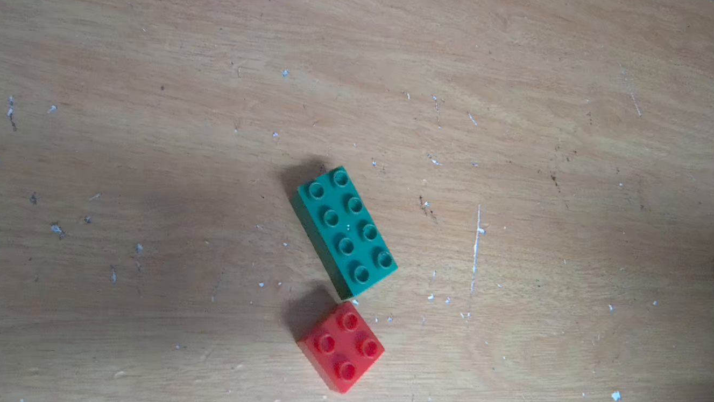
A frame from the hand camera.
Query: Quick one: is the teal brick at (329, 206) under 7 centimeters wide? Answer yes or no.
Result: yes
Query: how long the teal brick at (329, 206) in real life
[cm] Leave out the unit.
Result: 6.2
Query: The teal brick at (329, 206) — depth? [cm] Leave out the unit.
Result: 20.2
